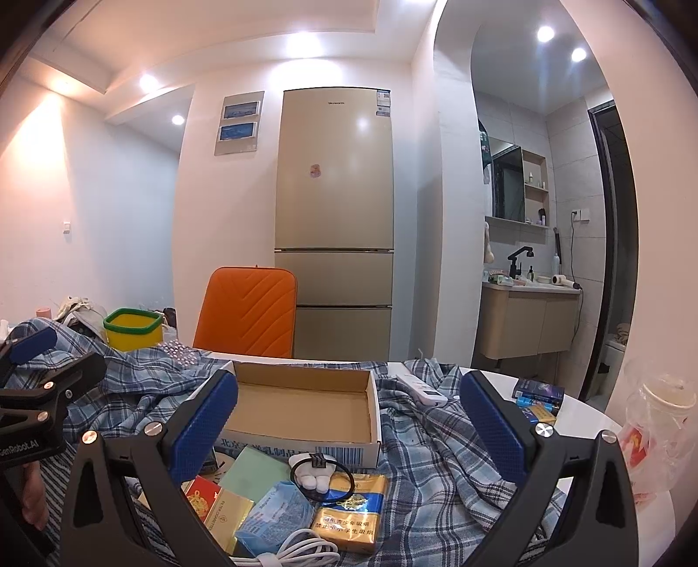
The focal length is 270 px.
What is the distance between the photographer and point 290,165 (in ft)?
3.515

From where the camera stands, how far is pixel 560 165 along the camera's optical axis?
1.448 meters

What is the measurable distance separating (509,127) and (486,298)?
1.423 m

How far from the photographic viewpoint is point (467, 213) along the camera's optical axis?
1.193 meters

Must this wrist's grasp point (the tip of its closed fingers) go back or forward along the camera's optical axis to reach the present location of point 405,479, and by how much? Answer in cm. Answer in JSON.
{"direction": "forward", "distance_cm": 8.8}

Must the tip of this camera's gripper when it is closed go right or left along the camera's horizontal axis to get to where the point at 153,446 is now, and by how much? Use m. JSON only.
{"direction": "left", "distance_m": 0.056}

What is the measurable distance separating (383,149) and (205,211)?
1.239m

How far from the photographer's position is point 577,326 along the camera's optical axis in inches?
51.57

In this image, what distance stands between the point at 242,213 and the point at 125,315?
50.09 inches

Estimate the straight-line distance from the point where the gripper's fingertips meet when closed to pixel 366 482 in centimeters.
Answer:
16.1

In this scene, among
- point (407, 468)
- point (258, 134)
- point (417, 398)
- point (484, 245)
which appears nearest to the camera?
point (407, 468)

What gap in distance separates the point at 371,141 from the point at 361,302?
73.0 cm

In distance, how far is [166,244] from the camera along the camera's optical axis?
2.864 m

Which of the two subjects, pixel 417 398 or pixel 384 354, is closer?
pixel 417 398

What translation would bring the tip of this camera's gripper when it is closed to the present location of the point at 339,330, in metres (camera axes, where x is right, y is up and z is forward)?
(-0.045, -0.125, 1.060)

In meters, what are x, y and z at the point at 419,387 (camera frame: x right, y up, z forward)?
(0.106, -0.141, 0.381)

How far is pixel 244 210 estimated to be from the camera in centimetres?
158.3

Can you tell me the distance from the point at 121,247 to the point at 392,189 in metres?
2.889

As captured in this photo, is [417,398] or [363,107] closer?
[417,398]

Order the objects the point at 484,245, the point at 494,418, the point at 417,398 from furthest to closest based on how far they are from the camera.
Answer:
the point at 484,245
the point at 417,398
the point at 494,418

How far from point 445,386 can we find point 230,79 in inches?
91.22

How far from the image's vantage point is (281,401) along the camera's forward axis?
379 millimetres

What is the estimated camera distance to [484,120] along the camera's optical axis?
150.5 centimetres

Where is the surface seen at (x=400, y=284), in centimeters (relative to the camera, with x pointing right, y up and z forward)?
(32.7, 6.4, 169.4)

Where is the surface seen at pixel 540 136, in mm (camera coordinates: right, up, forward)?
(1587, 1307, 1506)

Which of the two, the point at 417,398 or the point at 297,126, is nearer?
the point at 417,398

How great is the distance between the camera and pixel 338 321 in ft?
3.880
